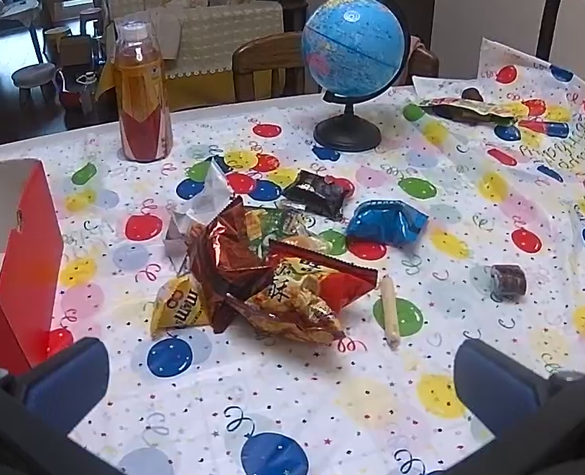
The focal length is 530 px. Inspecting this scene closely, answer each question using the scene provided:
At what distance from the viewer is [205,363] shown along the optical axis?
436mm

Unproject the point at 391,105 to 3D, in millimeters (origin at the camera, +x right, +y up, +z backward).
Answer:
(159, 210, -833)

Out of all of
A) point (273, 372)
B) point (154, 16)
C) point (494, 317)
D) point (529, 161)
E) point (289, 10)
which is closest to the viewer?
point (273, 372)

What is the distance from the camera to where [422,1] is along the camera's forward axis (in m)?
2.499

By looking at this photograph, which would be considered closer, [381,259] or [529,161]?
[381,259]

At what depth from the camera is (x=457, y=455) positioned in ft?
1.187

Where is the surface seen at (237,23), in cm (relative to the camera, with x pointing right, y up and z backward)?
(-23.0, 89.9, -212.2)

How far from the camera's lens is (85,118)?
8.537 feet

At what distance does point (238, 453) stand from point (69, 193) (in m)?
0.429

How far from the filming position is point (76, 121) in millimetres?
2599

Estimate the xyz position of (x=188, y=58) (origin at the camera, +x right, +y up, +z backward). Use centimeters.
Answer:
(-43.6, 75.0, -213.7)

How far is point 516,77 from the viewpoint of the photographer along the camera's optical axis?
85.4cm

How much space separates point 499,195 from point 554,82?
0.320m

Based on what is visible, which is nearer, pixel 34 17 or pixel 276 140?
pixel 276 140

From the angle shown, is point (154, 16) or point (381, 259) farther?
point (154, 16)

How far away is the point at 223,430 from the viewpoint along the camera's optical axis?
0.383 metres

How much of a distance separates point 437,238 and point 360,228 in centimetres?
8.9

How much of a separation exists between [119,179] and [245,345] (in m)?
0.332

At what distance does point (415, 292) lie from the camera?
1.662 ft

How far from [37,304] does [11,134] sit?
2.492 metres

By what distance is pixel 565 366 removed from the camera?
42.5cm

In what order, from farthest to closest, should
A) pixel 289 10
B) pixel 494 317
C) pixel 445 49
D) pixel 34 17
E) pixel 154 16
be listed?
pixel 34 17 → pixel 289 10 → pixel 154 16 → pixel 445 49 → pixel 494 317

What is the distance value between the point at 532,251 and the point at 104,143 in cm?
60.5
